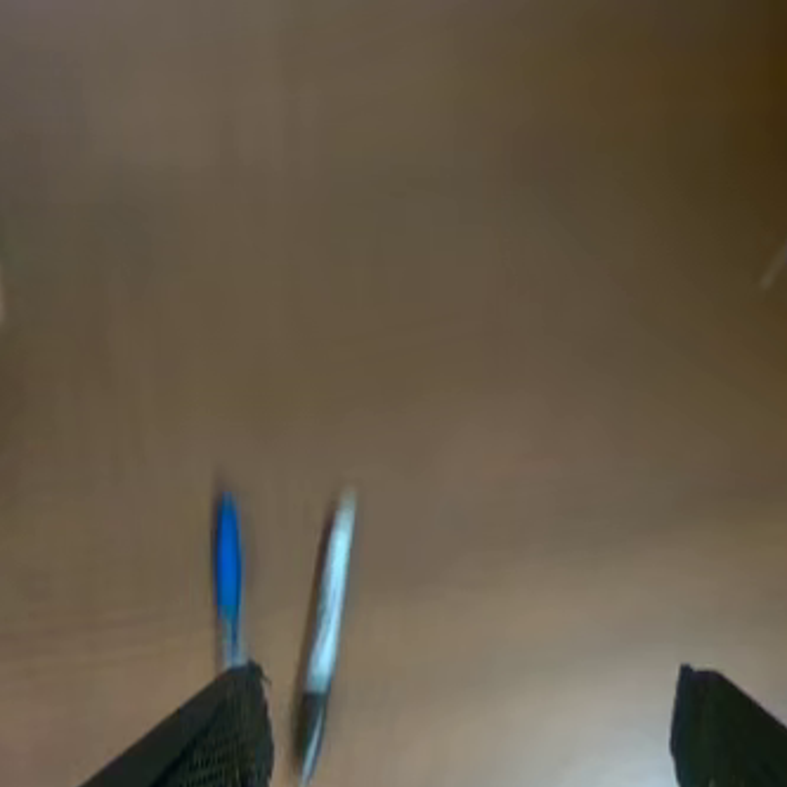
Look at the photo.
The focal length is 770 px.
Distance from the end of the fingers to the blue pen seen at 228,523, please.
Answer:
13.3 inches
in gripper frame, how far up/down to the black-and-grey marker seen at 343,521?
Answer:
down: 5.9 inches
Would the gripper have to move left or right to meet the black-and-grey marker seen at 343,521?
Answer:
left
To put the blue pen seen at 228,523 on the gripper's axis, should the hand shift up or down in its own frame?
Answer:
down
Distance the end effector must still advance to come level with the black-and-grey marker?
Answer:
11.2 inches
